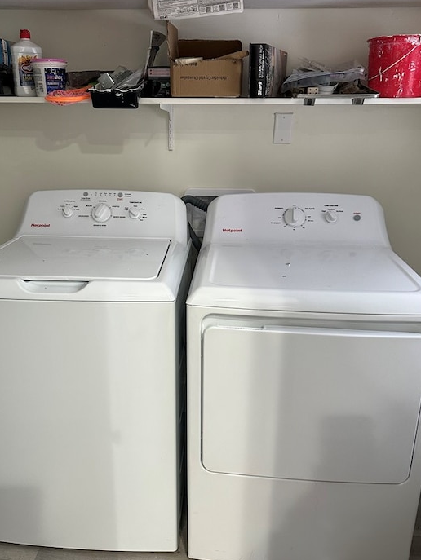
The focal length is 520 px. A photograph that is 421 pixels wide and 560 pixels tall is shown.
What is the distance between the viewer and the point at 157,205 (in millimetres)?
1827

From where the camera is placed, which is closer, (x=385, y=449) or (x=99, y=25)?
(x=385, y=449)

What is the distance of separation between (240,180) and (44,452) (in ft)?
3.90

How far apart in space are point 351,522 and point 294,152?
127 cm

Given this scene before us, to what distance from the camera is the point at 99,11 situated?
1.81 metres

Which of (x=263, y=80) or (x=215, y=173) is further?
(x=215, y=173)

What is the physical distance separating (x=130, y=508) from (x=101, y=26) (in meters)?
1.64

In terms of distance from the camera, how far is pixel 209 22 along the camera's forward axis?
1804mm

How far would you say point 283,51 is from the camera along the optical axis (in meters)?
1.80

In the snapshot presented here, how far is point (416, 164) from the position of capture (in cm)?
197

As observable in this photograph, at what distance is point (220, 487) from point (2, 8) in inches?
70.4

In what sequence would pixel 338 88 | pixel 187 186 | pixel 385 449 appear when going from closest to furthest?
1. pixel 385 449
2. pixel 338 88
3. pixel 187 186

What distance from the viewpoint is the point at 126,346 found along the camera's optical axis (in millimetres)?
1394

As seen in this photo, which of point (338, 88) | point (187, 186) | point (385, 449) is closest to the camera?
point (385, 449)

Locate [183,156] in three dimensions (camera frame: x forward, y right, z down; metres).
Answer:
(1.99, -0.10, -0.48)

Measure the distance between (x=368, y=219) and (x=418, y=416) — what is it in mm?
694

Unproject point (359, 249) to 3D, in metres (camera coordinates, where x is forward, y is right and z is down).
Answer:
(1.75, 0.50, -0.11)

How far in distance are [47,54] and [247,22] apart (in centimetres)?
74

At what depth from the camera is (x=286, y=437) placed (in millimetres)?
1448

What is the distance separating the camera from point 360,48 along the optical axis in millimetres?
1831

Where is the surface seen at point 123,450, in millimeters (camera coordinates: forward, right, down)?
(1512, -253, 494)

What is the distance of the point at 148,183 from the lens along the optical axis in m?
2.03
